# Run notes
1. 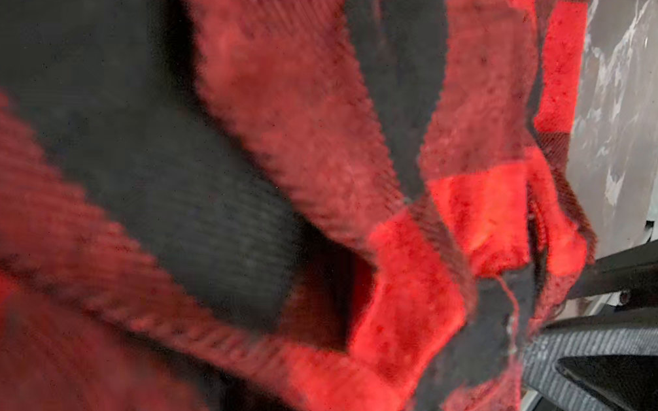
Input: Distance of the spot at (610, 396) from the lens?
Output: 14.8cm
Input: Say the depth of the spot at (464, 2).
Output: 7.5cm
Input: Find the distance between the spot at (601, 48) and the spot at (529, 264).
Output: 17.9cm
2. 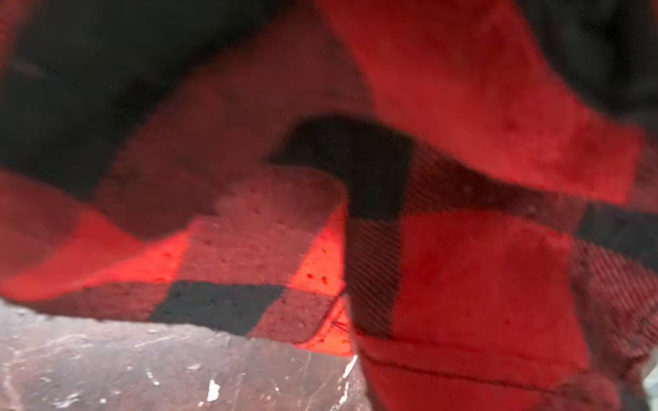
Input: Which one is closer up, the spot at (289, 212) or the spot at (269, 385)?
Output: the spot at (289, 212)
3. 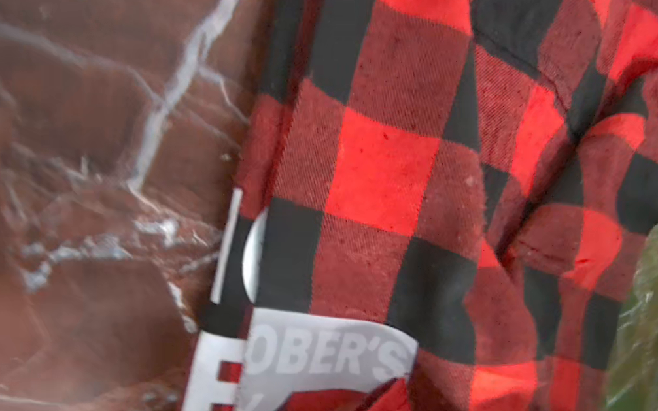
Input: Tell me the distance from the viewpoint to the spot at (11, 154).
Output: 11.5cm
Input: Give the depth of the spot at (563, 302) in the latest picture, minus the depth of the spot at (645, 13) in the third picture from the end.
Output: -7.1cm
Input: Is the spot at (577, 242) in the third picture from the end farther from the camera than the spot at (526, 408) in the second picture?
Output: yep
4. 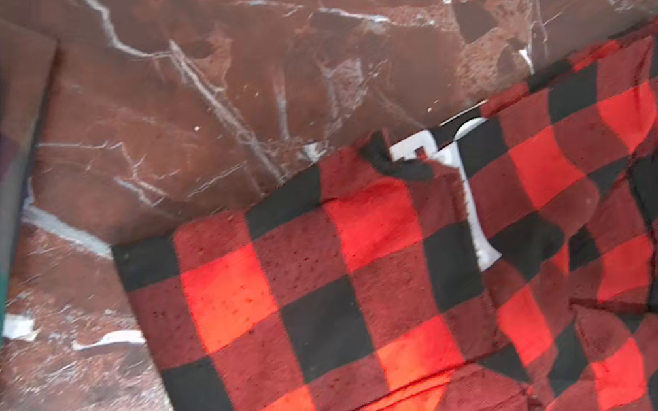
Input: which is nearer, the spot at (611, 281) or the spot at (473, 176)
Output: the spot at (473, 176)
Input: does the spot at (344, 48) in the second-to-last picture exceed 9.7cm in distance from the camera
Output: yep
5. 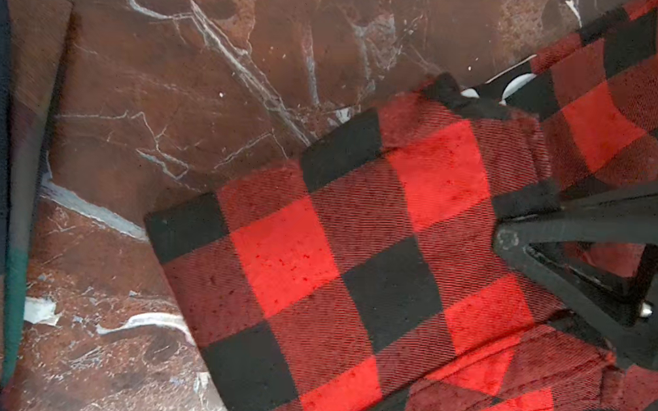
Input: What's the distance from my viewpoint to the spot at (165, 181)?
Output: 21.4cm
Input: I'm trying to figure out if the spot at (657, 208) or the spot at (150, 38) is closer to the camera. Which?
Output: the spot at (657, 208)
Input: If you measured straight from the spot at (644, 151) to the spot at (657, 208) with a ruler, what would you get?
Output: 9.9cm
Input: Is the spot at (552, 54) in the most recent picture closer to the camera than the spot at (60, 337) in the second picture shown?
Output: nope
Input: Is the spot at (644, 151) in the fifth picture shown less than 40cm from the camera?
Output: yep
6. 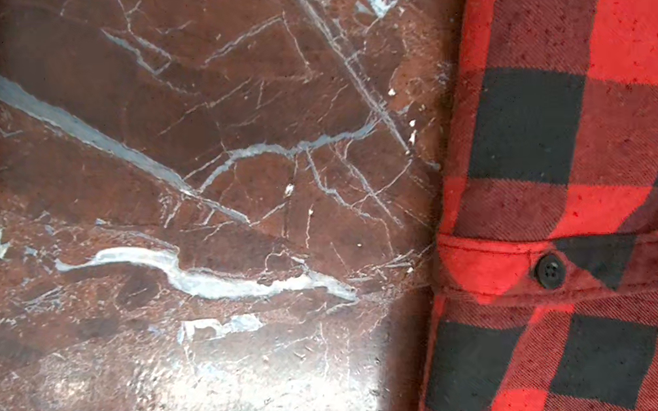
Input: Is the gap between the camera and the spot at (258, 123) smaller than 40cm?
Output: yep
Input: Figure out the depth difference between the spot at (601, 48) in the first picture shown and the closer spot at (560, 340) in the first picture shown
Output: 9.2cm
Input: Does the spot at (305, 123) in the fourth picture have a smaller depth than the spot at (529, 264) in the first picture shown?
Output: nope
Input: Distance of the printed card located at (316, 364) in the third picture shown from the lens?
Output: 15.1cm
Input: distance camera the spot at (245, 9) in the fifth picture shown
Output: 23.0cm
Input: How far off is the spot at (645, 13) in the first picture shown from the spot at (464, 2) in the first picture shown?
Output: 29.8cm
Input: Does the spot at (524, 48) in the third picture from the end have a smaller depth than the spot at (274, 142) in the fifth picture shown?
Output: nope
